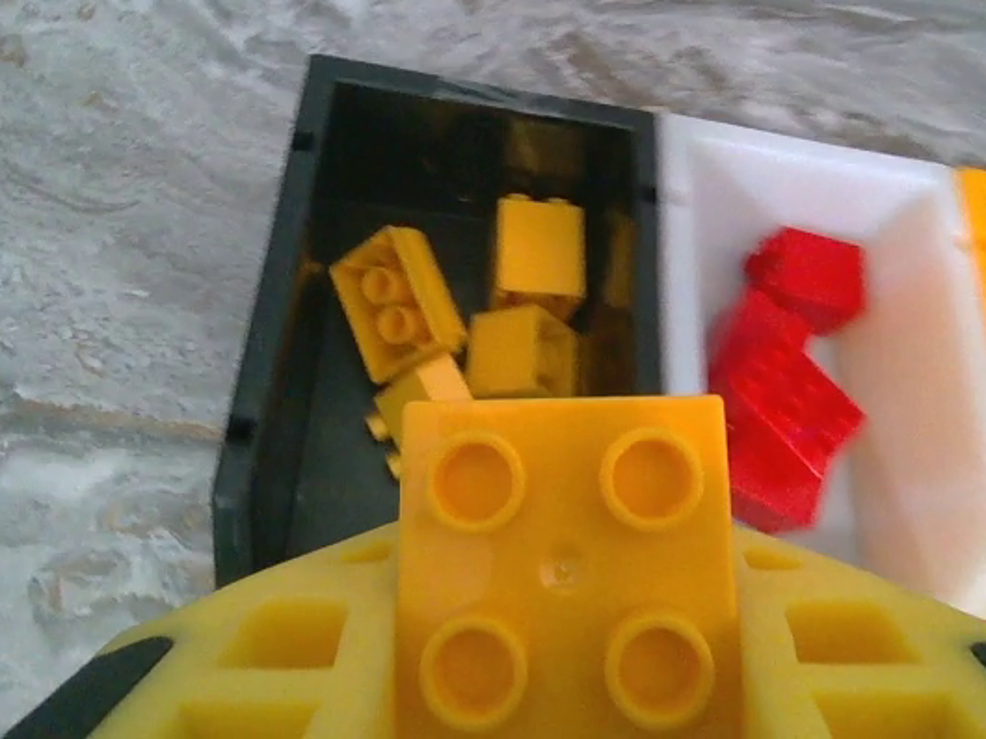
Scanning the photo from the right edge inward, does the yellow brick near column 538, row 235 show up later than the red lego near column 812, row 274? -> yes
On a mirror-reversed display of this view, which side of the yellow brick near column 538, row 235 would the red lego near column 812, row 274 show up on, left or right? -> left
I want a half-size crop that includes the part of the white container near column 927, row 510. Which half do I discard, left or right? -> left
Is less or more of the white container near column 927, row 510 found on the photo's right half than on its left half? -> more
